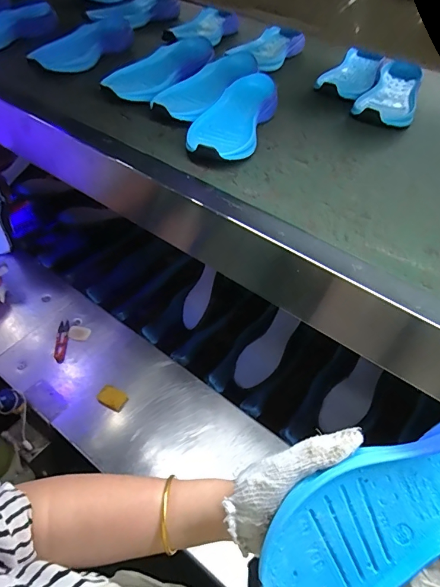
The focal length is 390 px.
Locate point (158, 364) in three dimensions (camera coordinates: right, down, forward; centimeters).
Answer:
(-13.0, 15.0, 81.9)

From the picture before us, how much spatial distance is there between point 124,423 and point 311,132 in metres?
0.607

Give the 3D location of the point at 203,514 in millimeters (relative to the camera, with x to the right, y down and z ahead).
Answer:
(-14, 184, 323)

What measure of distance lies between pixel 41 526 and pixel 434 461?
1.021ft

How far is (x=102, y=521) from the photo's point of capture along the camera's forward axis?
0.321 m

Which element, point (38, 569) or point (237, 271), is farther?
point (237, 271)

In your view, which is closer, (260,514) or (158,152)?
(260,514)

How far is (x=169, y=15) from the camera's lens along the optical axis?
3.365ft

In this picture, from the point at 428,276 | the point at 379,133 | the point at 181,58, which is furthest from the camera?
the point at 181,58

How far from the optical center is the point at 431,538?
28.3 centimetres

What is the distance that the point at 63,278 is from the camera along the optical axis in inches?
41.17

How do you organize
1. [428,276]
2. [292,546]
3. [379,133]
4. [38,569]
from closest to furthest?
[38,569], [292,546], [428,276], [379,133]

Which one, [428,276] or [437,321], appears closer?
[437,321]

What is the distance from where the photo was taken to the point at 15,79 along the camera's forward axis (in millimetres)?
750

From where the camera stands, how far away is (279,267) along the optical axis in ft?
3.116

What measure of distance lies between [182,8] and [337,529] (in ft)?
3.946

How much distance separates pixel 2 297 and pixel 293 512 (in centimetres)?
87.4

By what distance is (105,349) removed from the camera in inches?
32.91

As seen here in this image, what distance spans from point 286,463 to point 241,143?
414mm

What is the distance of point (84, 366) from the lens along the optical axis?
0.808 meters

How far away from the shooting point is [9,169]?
1.257 meters

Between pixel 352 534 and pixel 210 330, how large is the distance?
648 mm

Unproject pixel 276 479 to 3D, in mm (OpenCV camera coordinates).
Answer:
(43, 143, 299)
